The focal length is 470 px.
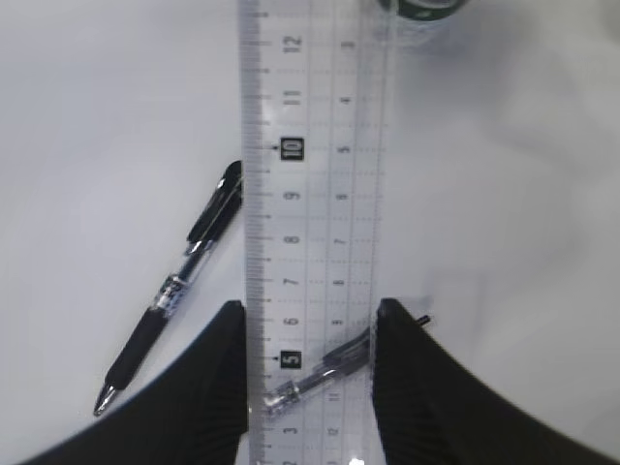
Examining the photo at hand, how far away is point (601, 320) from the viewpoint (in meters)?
0.26

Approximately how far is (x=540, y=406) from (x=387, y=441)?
0.635 feet

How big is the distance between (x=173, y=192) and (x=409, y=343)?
0.584ft

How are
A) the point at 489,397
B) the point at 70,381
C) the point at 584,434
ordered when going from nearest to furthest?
the point at 489,397, the point at 70,381, the point at 584,434

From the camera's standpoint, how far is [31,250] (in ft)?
0.78

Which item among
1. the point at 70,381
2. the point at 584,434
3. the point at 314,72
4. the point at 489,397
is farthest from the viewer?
the point at 584,434

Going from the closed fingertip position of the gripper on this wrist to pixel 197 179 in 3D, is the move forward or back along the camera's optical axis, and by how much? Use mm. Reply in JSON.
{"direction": "forward", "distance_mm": 123}

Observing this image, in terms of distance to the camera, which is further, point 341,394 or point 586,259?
point 586,259

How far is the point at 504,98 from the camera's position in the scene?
0.863 ft

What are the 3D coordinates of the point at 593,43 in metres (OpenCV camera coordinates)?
(0.158, -0.096, 0.270)

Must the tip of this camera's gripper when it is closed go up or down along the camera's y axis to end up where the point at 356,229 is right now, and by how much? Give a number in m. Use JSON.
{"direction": "up", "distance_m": 0.022}

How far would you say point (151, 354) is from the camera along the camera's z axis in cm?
23.8

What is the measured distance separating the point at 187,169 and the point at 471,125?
0.15 metres

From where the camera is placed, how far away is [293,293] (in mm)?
114

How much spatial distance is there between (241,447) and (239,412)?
149mm

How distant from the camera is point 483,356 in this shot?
9.99 inches

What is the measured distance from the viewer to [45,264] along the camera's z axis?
0.24 m

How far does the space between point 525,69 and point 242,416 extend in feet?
0.79

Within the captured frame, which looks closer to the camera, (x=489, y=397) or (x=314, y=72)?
(x=489, y=397)

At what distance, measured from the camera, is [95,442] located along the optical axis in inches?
2.50

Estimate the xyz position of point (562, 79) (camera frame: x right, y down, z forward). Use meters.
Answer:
(0.139, -0.075, 0.267)

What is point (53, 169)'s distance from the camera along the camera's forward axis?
23.9cm

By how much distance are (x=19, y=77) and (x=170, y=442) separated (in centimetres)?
23.9

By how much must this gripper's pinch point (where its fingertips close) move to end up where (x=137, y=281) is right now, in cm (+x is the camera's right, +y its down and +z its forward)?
(-8.7, 0.8, 11.8)

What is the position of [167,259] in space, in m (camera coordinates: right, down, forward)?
(-0.073, 0.023, 0.241)

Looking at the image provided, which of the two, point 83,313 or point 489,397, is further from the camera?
point 83,313

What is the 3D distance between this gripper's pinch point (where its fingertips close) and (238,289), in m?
0.13
